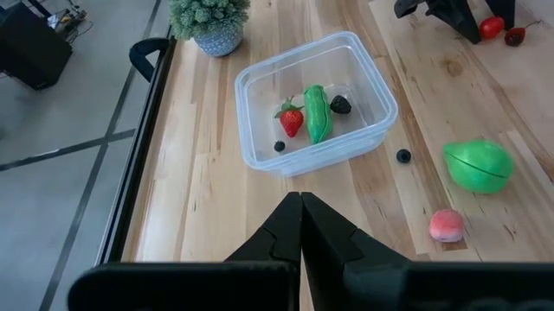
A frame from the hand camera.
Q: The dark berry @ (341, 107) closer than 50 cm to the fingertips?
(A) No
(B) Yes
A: (B) Yes
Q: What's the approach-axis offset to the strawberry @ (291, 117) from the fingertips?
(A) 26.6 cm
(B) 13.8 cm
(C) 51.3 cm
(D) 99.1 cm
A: (A) 26.6 cm
